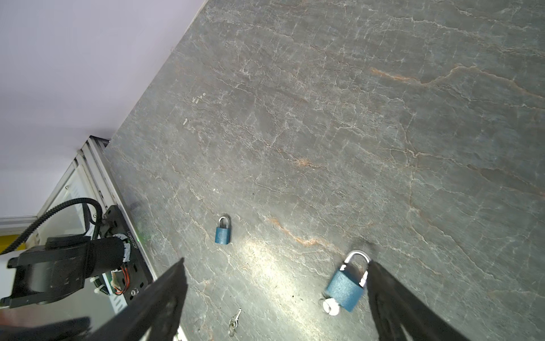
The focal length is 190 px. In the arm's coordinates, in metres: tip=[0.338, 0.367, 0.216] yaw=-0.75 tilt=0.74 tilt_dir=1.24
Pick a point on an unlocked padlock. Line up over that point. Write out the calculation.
Unlocked padlock: pixel (345, 290)
Where the gripper would land: (321, 227)
Gap right in the picture: about 0.029 m
Gap up in the picture: about -0.070 m
Picture right, in the arm's axes = (cos(yaw), sin(yaw)) = (cos(-0.75), sin(-0.75)) = (0.732, -0.682)
Picture up, in the arm's axes = (-sin(yaw), cos(yaw)) = (0.682, 0.732)
Move = gap right * picture right + gap up * picture up = 0.029 * (0.732, -0.682) + (-0.070) * (0.682, 0.732) = (-0.027, -0.071) m
Goal = tip + move = (0.338, 0.367) + (-0.027, -0.071) = (0.311, 0.296) m
Distance to move = sqrt((-0.027)^2 + (-0.071)^2) = 0.076 m
Lined up already (within 0.02 m)? 0.076 >= 0.02, so no
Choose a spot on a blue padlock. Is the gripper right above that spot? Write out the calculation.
Blue padlock: pixel (222, 231)
Where the gripper would land: (321, 227)
Gap right in the picture: about -0.165 m
Gap up in the picture: about -0.010 m
Picture right, in the arm's axes = (cos(yaw), sin(yaw)) = (cos(-0.75), sin(-0.75)) = (0.732, -0.682)
Picture up, in the arm's axes = (-sin(yaw), cos(yaw)) = (0.682, 0.732)
Move = gap right * picture right + gap up * picture up = -0.165 * (0.732, -0.682) + (-0.010) * (0.682, 0.732) = (-0.128, 0.105) m
Goal = tip + move = (0.338, 0.367) + (-0.128, 0.105) = (0.210, 0.472) m
Distance to move = sqrt((-0.128)^2 + 0.105^2) = 0.166 m
Lined up (within 0.02 m)? 0.166 >= 0.02, so no
